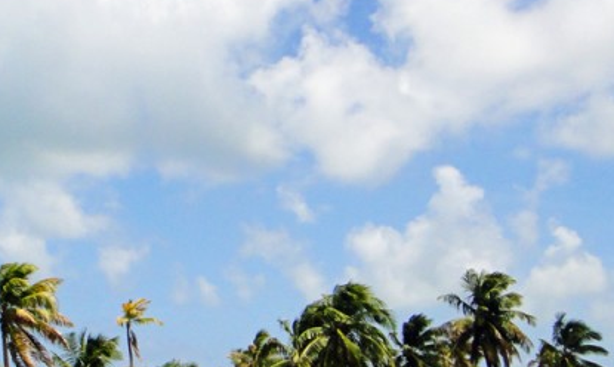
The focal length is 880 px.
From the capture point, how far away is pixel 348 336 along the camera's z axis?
2227 inches

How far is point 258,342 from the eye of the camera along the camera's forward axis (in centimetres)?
6492

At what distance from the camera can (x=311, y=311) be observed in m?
58.2

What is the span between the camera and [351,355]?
54.9 m

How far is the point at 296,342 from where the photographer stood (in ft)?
190

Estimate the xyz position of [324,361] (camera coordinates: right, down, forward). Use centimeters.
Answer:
(111, 1128, 5559)

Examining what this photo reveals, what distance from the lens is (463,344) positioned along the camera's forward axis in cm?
6353

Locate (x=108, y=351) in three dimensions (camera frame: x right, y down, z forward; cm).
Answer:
(-1094, 935, 4749)

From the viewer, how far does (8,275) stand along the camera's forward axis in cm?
3786

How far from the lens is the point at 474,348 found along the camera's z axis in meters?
63.0

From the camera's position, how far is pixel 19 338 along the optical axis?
38036mm
